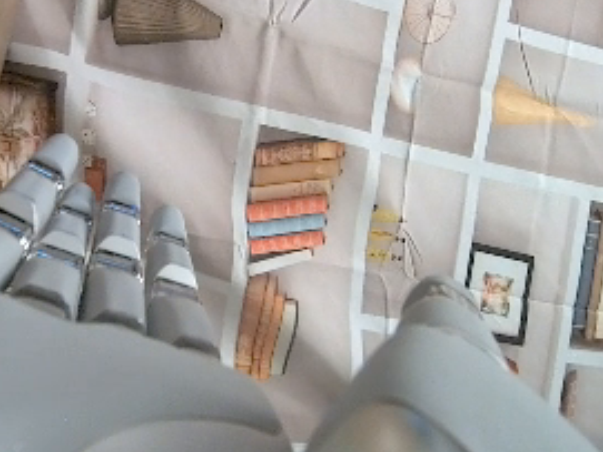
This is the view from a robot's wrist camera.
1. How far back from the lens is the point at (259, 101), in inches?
22.2 inches.
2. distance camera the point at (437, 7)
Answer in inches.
25.0 inches.
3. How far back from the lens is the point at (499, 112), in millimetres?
684 millimetres.
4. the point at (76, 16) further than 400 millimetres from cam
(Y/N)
Y.
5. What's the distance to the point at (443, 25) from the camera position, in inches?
25.2 inches.
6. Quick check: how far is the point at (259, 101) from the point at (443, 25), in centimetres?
24.4 centimetres.
